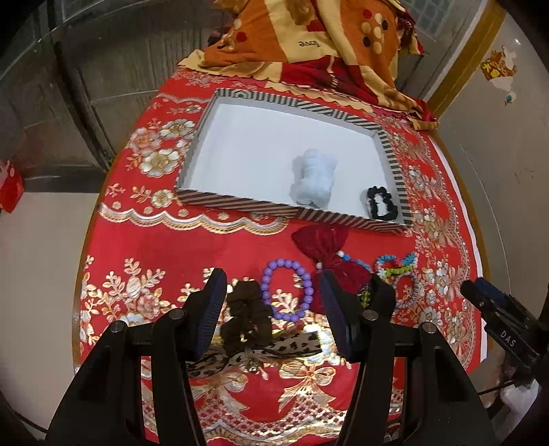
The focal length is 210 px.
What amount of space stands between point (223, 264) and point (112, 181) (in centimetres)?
20.4

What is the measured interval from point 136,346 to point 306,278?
0.646 feet

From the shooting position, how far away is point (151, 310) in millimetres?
197

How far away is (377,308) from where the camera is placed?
211mm

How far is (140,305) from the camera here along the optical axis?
0.643 ft

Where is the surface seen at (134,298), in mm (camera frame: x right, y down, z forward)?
(-160, 86, 197)

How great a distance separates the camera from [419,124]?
0.46 meters

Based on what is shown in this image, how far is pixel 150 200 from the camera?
249mm

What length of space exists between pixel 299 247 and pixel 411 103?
594mm

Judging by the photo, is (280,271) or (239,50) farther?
(239,50)

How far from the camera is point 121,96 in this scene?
0.65 m

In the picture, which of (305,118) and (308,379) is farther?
(305,118)

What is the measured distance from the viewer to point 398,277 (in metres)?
0.26

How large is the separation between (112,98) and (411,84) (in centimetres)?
134.4

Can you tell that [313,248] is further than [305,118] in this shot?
No

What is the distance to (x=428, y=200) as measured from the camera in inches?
13.84

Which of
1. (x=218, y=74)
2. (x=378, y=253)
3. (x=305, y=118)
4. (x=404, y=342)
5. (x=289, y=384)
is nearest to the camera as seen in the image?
(x=404, y=342)

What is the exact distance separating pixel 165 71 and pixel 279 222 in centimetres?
81.2

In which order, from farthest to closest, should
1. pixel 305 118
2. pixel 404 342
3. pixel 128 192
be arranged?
1. pixel 305 118
2. pixel 128 192
3. pixel 404 342

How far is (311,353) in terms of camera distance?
173 millimetres

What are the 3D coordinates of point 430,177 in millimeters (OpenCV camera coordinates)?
(374, -110, 387)

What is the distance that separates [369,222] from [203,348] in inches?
9.97

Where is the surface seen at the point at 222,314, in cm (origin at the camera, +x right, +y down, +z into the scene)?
(-5.4, 9.9, 21.3)
